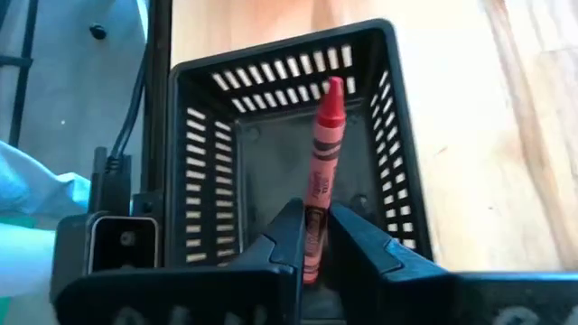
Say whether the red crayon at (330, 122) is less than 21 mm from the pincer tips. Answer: Nope.
